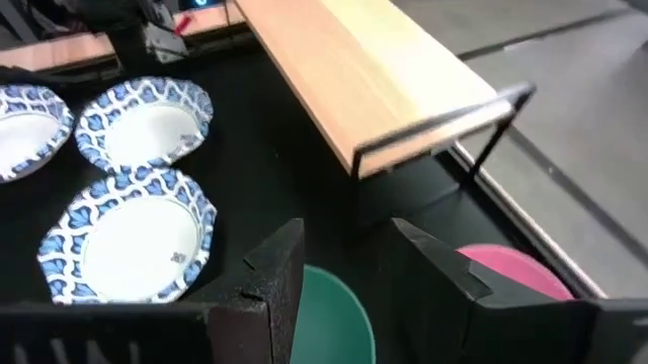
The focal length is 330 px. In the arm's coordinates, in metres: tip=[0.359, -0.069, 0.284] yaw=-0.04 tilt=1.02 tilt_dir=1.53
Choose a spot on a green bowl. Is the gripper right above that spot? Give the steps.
Green bowl: pixel (339, 324)
Where the gripper would land: below the picture
Gap right in the picture ≈ 0.007 m
Gap up in the picture ≈ 0.035 m
Picture right, in the arm's axes = (cos(yaw), sin(yaw)) = (cos(-0.04), sin(-0.04)) = (0.999, -0.040)
Picture up, in the arm's axes = (-sin(yaw), cos(yaw)) = (0.040, 0.999)
Move = gap right · picture right + gap up · picture up = 0.007 · (0.999, -0.040) + 0.035 · (0.040, 0.999) = (0.008, 0.035) m
Goal = tip + move = (0.359, -0.069) + (0.008, 0.035) = (0.367, -0.034) m
Distance to move = √(0.008² + 0.035²) = 0.036 m
Lined up (within 0.02 m)? 0.036 ≥ 0.02, so no
